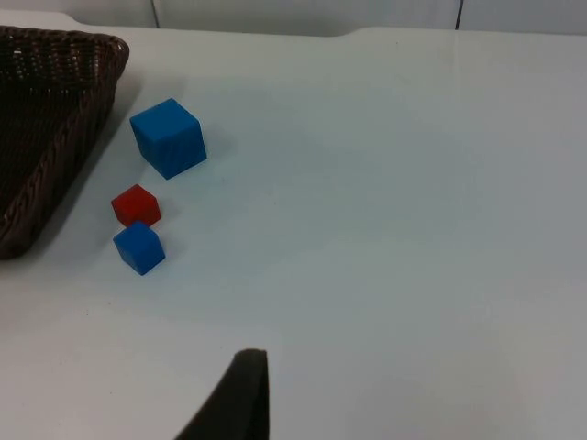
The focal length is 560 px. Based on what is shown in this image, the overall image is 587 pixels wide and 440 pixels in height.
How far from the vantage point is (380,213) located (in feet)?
1.723

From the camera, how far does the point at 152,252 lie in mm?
483

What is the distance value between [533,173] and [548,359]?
20.7 centimetres

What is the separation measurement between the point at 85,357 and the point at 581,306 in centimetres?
39.2

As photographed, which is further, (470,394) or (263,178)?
(263,178)

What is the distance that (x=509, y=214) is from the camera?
1.696 feet

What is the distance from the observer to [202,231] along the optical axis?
518 mm

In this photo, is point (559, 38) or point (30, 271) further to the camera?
point (559, 38)

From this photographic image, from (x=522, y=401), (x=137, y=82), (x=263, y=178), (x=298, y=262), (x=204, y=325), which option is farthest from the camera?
(x=137, y=82)

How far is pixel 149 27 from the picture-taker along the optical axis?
795 mm

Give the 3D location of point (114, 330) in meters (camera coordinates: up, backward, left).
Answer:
(-0.076, -0.452, 0.143)

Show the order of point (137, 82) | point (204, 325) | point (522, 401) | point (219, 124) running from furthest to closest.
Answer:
point (137, 82) → point (219, 124) → point (204, 325) → point (522, 401)

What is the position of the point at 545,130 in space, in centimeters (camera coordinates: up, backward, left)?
(11.1, -59.3, -26.5)

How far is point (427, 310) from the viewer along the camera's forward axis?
0.452m

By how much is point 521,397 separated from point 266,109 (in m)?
0.399

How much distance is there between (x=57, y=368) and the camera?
432 mm

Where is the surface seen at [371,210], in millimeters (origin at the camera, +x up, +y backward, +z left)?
(24, -527, -74)

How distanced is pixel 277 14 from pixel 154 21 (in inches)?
6.88

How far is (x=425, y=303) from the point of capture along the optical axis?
0.456 meters

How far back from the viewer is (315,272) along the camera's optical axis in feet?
1.580

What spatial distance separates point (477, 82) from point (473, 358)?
36.4cm

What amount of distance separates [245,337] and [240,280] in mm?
57

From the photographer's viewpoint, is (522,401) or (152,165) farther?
(152,165)
